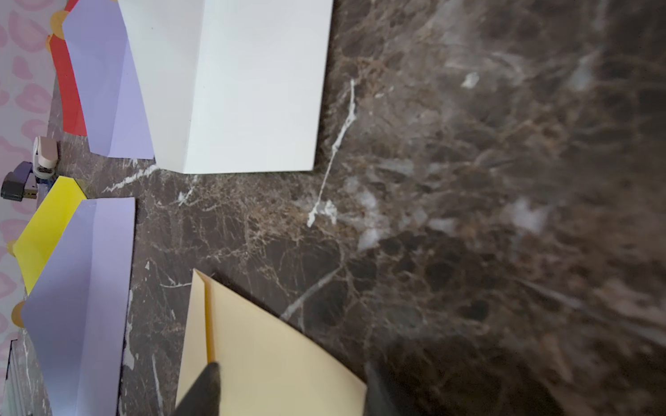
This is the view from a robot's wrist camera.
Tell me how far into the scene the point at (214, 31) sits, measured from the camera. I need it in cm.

17.6 centimeters

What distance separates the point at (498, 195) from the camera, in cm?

8.7 centimeters

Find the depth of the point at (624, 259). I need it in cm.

7.3 centimeters

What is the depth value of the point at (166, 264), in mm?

188 millimeters

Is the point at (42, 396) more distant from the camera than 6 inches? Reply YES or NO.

YES

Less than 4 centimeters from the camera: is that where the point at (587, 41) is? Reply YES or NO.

NO

